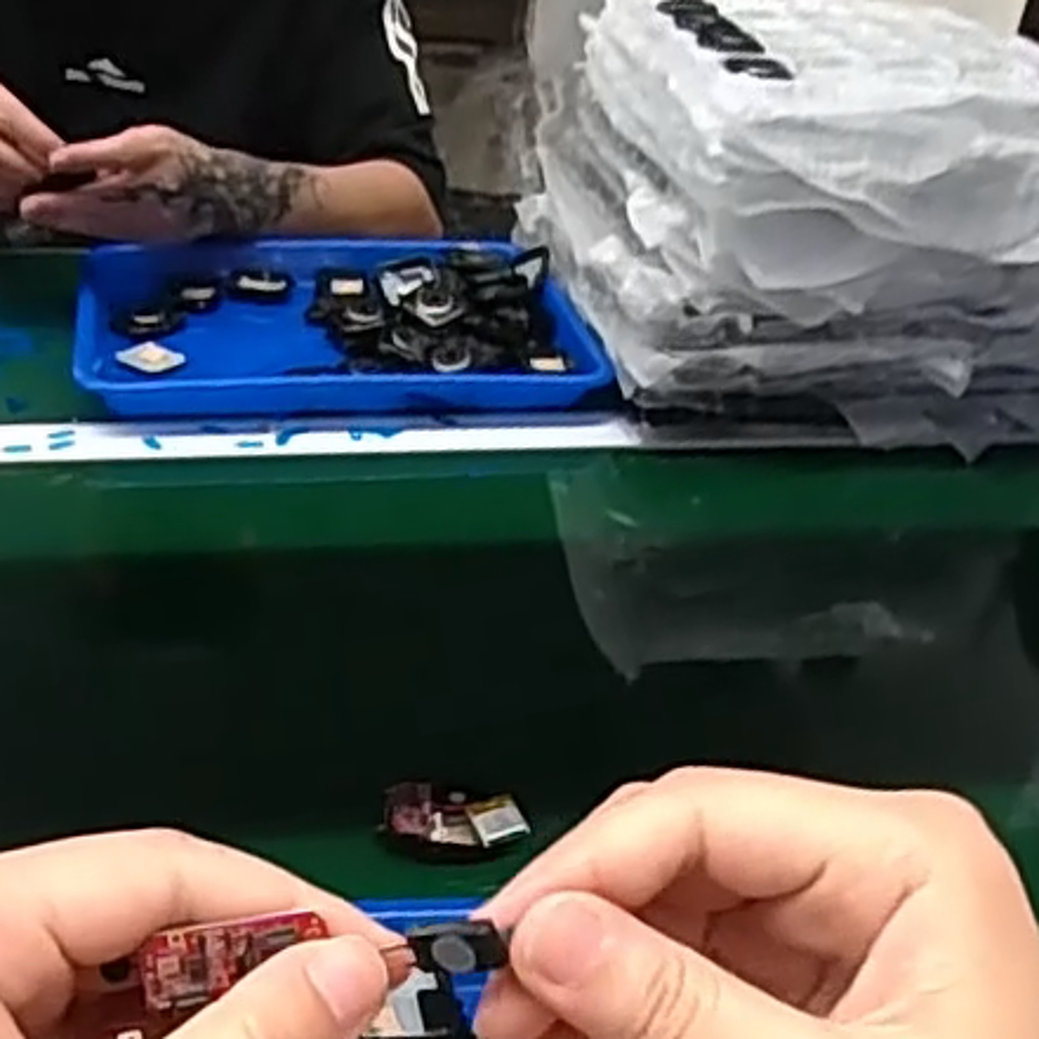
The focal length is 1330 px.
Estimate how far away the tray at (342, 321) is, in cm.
87.1
